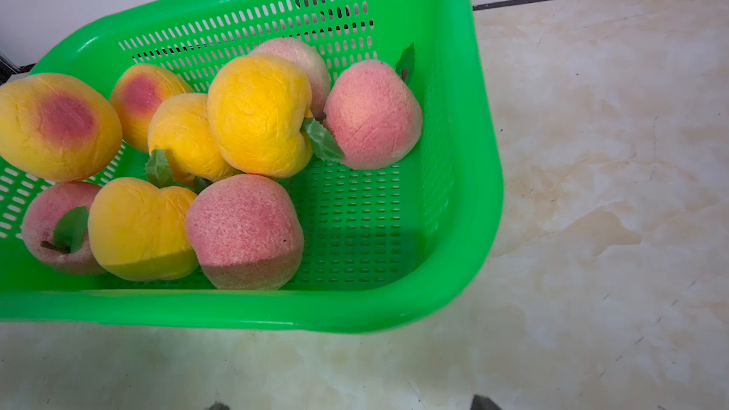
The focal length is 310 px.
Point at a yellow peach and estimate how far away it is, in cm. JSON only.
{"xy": [51, 125], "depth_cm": 21.5}
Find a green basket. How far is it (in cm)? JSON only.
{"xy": [400, 225], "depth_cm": 24.0}
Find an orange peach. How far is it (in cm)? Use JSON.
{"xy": [148, 83], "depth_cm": 26.9}
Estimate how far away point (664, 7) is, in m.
0.266
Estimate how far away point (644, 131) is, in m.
0.226
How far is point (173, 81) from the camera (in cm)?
28.5
